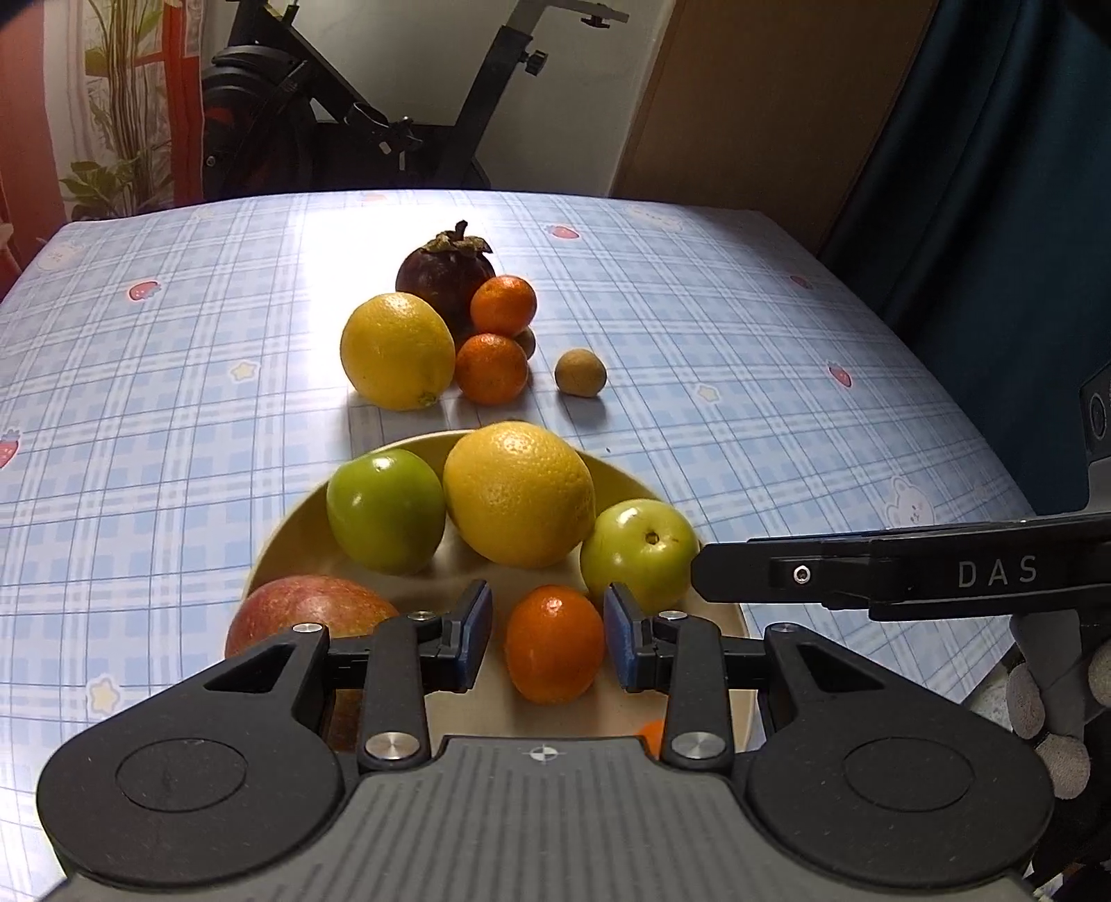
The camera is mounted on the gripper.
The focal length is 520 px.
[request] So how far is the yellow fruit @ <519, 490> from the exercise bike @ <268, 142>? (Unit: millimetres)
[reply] My estimate is 1089 millimetres.
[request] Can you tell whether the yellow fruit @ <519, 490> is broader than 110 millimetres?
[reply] No.
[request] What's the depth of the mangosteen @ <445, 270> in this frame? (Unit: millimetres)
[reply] Roughly 256 millimetres.
